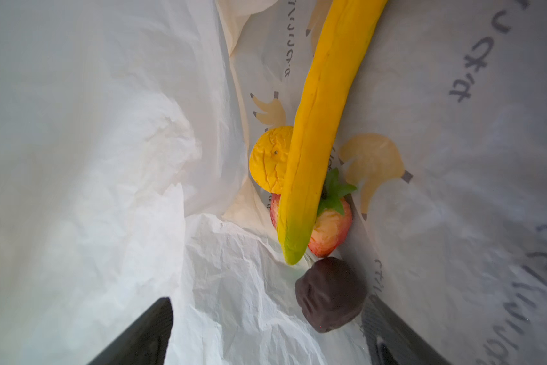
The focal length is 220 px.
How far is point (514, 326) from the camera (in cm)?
10.1
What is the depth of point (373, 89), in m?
0.143
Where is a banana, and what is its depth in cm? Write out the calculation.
Location: (315, 150)
Endpoints: (295, 118), (336, 131)
Span in the image = √((336 − 295)² + (131 − 118)²) = 43 px
Physical span ≈ 3.1 cm
Distance = focal length × physical span / span in the image = 220 × 3.1 / 43 = 15.9 cm
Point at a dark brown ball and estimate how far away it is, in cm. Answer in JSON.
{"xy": [331, 295], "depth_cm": 18.5}
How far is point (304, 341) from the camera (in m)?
0.228
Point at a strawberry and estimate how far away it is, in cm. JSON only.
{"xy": [332, 226], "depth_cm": 18.0}
